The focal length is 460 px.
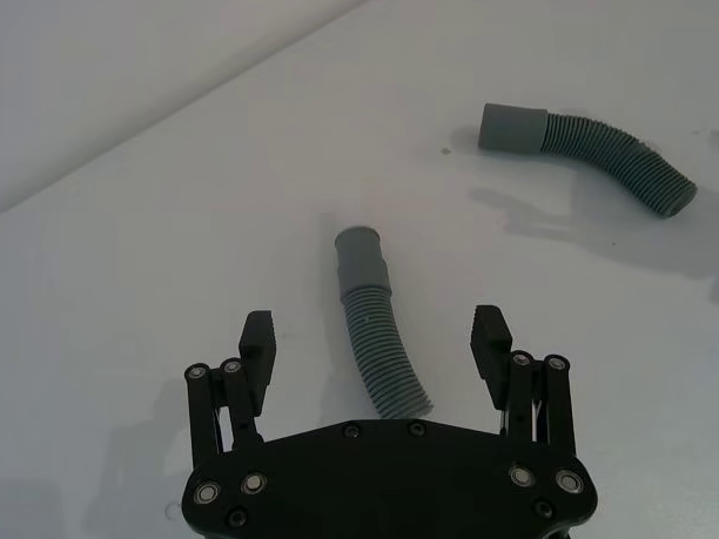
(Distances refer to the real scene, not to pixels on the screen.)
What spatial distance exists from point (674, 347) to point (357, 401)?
164 mm

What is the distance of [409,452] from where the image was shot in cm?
10.1

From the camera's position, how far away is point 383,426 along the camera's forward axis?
0.11m

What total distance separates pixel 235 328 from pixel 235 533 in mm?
177

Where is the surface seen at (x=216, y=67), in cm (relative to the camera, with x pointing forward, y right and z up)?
(35.1, -10.9, 15.4)

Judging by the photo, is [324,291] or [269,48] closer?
[324,291]

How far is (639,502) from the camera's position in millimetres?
197

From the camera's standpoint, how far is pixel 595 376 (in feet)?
0.75

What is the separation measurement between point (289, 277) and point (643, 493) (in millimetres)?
203

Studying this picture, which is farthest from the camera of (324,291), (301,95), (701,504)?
(301,95)

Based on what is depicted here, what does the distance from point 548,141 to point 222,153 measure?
0.22 meters

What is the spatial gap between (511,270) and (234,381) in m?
0.18

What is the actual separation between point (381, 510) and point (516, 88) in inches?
13.15

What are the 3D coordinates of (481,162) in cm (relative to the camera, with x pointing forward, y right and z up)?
(31.0, 8.2, 7.2)

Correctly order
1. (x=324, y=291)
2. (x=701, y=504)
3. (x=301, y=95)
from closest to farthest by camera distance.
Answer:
(x=701, y=504) → (x=324, y=291) → (x=301, y=95)

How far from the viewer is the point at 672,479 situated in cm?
20.1

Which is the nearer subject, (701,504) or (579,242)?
(701,504)

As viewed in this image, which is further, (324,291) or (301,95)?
(301,95)

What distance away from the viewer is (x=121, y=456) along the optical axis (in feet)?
0.71

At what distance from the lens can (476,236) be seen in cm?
27.8

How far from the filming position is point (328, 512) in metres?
0.09

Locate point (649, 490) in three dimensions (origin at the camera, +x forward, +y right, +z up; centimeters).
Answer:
(20.0, 12.7, -9.7)

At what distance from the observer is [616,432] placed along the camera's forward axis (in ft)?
0.70
